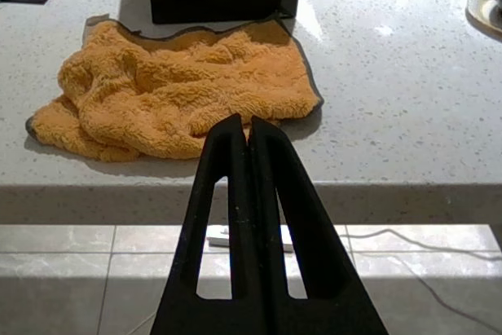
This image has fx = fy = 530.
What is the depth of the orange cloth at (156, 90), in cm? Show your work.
Actual size ≈ 18.4 cm
Edges: (63, 90), (315, 90)
Apparent size = 315 - 63 = 252 px
Distance = focal length · actual size / apparent size = 530 · 18.4 / 252 = 38.7 cm
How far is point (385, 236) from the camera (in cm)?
146.8
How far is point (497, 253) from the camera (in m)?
1.414
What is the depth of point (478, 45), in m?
0.452
